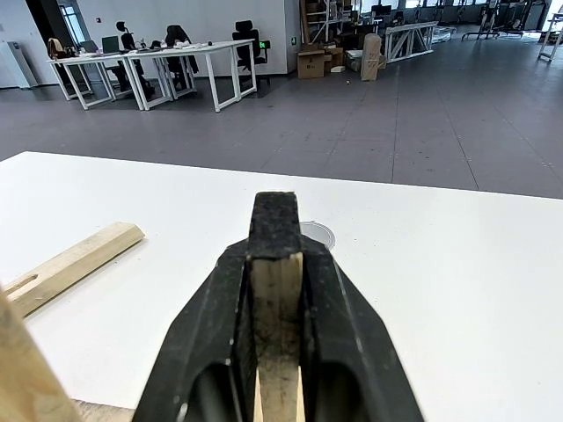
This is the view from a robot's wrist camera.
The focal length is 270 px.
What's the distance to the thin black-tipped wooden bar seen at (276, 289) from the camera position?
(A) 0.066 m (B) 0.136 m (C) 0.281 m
(A) 0.066 m
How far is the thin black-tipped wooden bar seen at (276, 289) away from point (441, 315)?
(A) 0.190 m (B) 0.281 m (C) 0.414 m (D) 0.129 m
(A) 0.190 m
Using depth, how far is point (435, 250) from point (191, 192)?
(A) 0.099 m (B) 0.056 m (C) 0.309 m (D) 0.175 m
(C) 0.309 m
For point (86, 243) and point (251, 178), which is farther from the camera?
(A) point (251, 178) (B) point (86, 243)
(A) point (251, 178)
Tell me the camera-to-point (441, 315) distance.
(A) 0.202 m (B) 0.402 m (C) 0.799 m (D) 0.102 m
(A) 0.202 m
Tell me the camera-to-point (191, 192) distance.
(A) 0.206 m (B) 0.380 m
(B) 0.380 m
